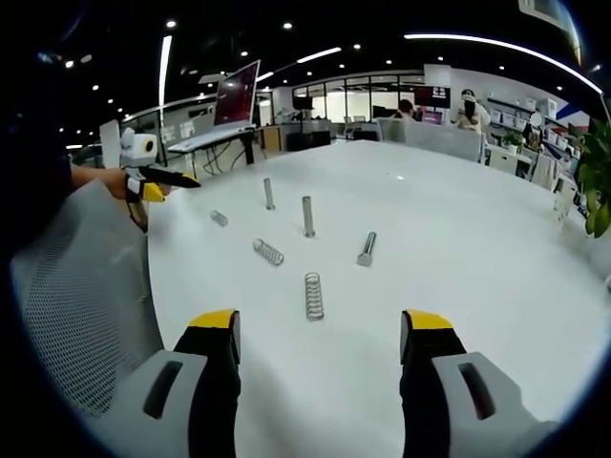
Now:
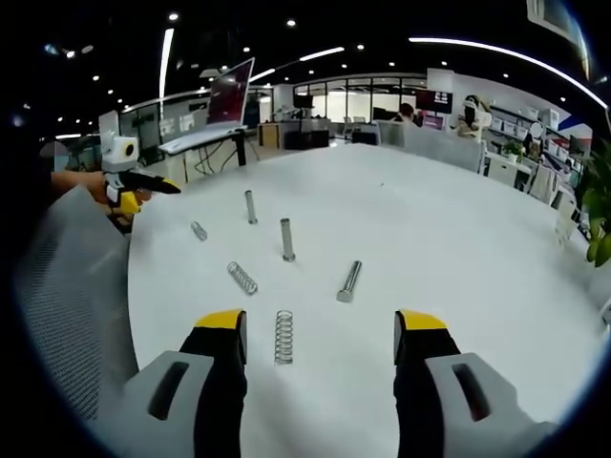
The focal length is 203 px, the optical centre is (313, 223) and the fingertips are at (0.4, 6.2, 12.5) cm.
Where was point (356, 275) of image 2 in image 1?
[372, 243]
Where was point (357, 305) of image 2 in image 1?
[376, 270]
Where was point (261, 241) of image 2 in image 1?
[280, 223]
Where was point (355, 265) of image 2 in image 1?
[371, 236]
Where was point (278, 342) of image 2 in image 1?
[308, 300]
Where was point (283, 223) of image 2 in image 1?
[304, 200]
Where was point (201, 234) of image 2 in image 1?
[222, 220]
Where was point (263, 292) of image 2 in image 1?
[289, 262]
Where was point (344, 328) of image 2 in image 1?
[366, 287]
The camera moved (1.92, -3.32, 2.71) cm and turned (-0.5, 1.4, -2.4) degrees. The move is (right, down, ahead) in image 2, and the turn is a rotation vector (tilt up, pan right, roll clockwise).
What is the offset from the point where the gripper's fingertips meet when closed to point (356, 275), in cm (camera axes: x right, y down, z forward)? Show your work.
In image 1: (372, 243)
Lens distortion: small
Without the rotation = (372, 243) rotated by (0.5, -1.4, 2.4) degrees = (366, 243)
Disparity in y = 243 − 275 = -32 px
Pixels from centre = 243 − 223 = 20 px
Depth = (focal length × move down − pixels from centre × move ahead) ÷ disparity = (203 × (-3.32) − 20 × 2.71) ÷ (-32) = (-673.96 − 54.2) ÷ (-32) = -728.16 ÷ (-32) = 22.8 cm
Right of the camera ≈ 5.0 cm
Down from the camera ≈ 6.0 cm
Offset = (right, down, depth) − fingertips = (5.0, 6.0, 22.8) − (0.4, 6.2, 12.5) = (4.6, -0.2, 10.3) cm
Between the fingers? no
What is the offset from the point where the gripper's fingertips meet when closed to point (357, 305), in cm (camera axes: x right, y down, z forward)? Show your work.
In image 1: (376, 270)
Lens distortion: too large to triangulate
Estimated depth ≈ 19.5 cm
Right of the camera ≈ 4.5 cm
Down from the camera ≈ 8.5 cm
Offset = (right, down, depth) − fingertips = (4.5, 8.5, 19.5) − (0.4, 6.2, 12.5) = (4.1, 2.3, 7.0) cm
Between the fingers? no
